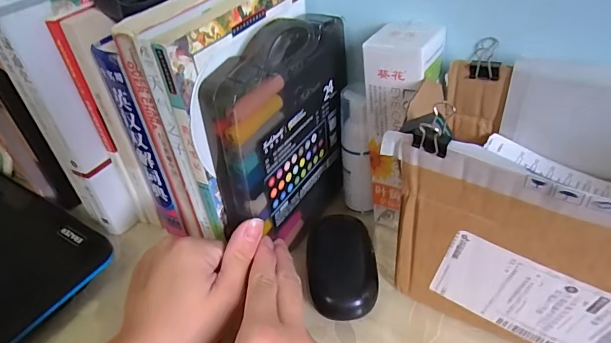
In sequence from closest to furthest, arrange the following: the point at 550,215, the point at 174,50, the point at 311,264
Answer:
the point at 550,215, the point at 174,50, the point at 311,264

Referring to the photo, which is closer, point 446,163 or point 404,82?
point 446,163

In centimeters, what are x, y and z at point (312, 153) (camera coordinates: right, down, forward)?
(0.6, -1.5, 35.0)

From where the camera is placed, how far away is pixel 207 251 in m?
0.295

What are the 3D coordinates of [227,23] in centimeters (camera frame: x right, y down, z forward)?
(-5.1, -9.7, 26.6)

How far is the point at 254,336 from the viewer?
9.65 inches

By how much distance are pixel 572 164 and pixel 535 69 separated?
77mm

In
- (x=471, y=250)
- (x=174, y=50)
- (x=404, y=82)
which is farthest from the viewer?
(x=404, y=82)

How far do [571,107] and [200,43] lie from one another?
0.241 metres

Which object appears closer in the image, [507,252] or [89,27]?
[507,252]

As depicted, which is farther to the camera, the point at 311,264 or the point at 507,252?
the point at 311,264

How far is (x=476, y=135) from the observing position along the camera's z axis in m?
0.322

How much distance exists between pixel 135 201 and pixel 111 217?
0.029 m

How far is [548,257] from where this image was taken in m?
0.237

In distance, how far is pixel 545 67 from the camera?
26.3cm

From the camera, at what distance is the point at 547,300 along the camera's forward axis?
256 millimetres

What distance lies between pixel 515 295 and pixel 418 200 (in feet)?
0.288

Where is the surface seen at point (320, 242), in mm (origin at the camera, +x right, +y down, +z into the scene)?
(12, 60, 349)

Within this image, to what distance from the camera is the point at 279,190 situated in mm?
320

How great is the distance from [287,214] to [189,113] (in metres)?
0.124

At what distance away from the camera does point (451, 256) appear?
0.907 ft

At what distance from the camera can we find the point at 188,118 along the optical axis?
0.860ft

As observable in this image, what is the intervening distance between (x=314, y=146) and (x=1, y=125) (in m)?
0.296
